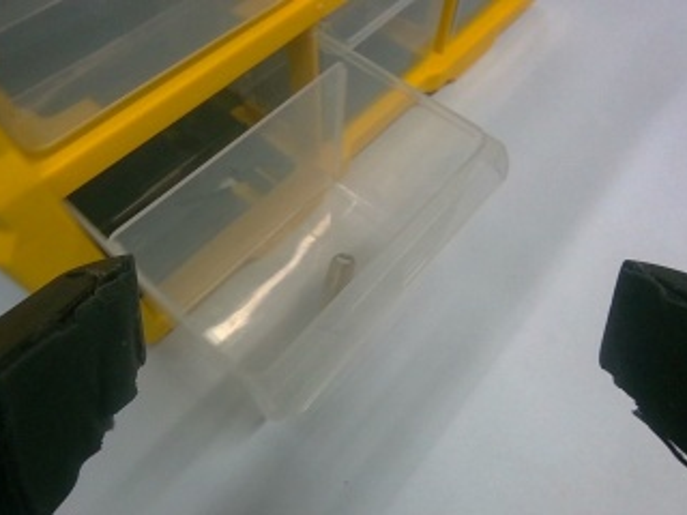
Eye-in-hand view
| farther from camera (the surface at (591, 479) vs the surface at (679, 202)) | the surface at (679, 202) |
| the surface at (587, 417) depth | 219 mm |
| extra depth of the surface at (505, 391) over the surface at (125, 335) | 147 mm |
